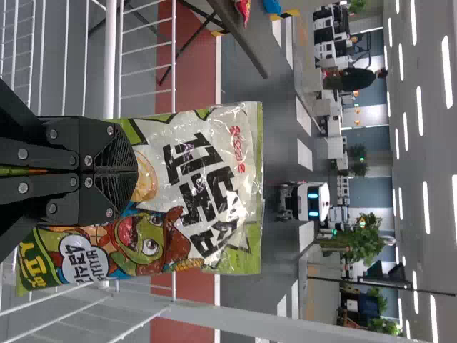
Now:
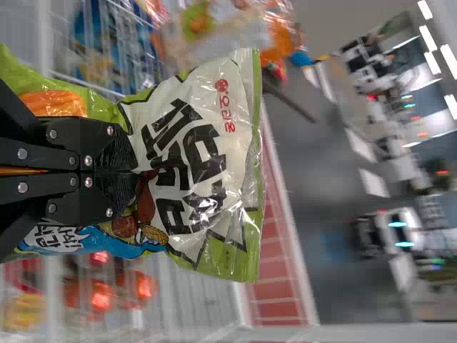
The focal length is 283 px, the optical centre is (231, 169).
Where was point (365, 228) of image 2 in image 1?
[286, 194]
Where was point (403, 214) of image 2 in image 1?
[321, 188]
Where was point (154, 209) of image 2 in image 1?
moved
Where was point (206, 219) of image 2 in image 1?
moved
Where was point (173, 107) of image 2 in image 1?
moved
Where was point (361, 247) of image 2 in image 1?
[280, 210]
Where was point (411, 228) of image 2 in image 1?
[325, 201]
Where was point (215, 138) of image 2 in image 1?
moved
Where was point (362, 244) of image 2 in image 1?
[281, 208]
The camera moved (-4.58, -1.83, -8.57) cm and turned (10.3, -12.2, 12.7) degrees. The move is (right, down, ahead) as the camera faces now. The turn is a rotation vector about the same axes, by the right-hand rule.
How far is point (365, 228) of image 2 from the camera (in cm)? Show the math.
In image 1: (286, 194)
Lens distortion: small
Corrected for the turn = (286, 194) rotated by (-10.3, 12.2, -12.7) degrees = (365, 229)
Parallax in y = 229 - 228 = 1 px, too small to triangulate
Depth by eye ≈ 395.5 cm
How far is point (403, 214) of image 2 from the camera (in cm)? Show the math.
In image 1: (321, 188)
Lens distortion: small
Corrected for the turn = (321, 188) rotated by (-10.3, 12.2, -12.7) degrees = (405, 214)
Parallax in x = 405 - 403 = 2 px, too small to triangulate
Depth by eye ≈ 361.9 cm
